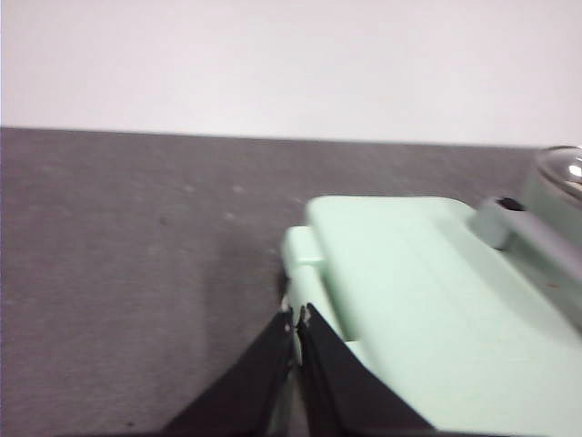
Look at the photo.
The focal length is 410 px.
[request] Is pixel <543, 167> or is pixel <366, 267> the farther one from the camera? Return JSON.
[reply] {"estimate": "pixel <543, 167>"}
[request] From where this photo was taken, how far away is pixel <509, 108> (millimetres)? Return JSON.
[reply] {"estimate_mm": 800}
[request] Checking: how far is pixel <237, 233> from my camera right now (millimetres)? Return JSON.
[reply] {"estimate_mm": 464}
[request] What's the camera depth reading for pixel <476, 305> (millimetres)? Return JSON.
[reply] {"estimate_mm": 267}
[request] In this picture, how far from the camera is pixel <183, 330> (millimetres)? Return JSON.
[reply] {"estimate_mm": 336}
